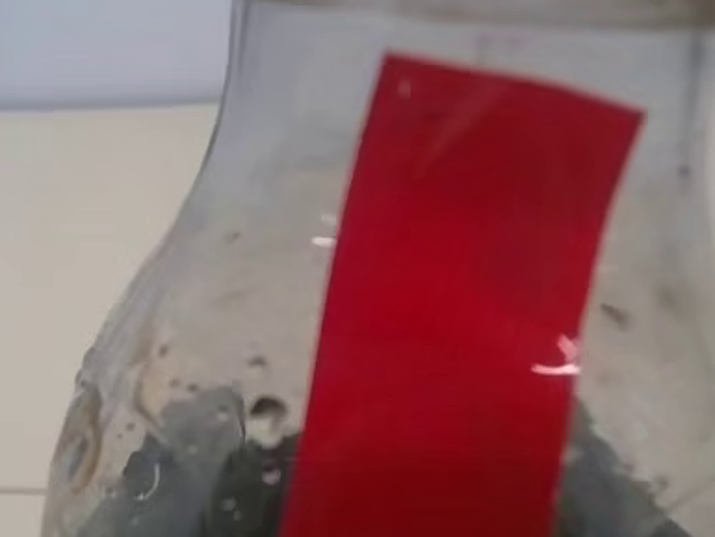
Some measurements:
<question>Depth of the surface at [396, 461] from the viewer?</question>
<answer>116 mm.</answer>
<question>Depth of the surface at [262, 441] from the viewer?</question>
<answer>115 mm.</answer>
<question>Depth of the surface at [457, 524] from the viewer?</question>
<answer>102 mm.</answer>
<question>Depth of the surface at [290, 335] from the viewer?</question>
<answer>149 mm.</answer>
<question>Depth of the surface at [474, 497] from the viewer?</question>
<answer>112 mm.</answer>
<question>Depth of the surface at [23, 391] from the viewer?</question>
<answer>249 mm.</answer>
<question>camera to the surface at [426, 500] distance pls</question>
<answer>107 mm.</answer>
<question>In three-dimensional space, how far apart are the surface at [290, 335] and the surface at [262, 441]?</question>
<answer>37 mm.</answer>
